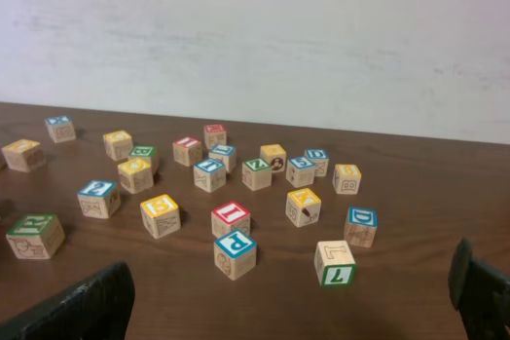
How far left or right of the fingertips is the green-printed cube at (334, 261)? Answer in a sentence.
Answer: Seen from the wrist camera, the green-printed cube at (334, 261) is offset from the fingertips by 0.040 meters right.
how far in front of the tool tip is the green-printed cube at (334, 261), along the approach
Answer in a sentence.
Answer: For the fingertips to be even with the green-printed cube at (334, 261), the arm must advance 0.158 meters.
